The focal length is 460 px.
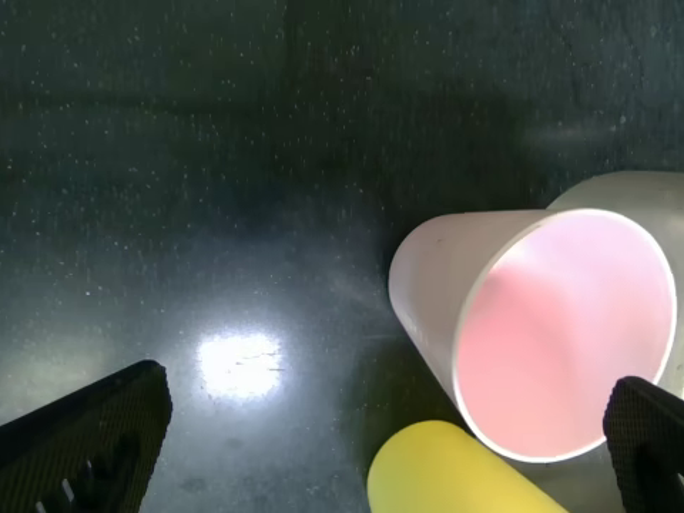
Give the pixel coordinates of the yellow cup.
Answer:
(459, 470)

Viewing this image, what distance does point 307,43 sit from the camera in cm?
17.3

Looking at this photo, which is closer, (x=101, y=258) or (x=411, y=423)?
(x=101, y=258)

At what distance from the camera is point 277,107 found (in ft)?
0.570

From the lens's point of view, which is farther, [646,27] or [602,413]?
[646,27]

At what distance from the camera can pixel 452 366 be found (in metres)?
0.120

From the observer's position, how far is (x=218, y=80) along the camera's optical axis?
16.6cm

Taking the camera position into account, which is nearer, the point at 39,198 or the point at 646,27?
the point at 39,198

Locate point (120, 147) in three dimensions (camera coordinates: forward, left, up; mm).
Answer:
(160, 75, 37)

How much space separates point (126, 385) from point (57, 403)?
0.039ft

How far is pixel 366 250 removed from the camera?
194 millimetres

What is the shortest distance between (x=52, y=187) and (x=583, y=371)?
0.186 meters

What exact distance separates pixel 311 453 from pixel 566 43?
0.715 feet

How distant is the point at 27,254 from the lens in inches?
6.17

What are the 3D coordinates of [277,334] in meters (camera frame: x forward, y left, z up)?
(0.188, 0.026, -0.031)

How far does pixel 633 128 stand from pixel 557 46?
0.063 meters

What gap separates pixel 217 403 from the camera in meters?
0.185

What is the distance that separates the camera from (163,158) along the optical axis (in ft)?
0.541
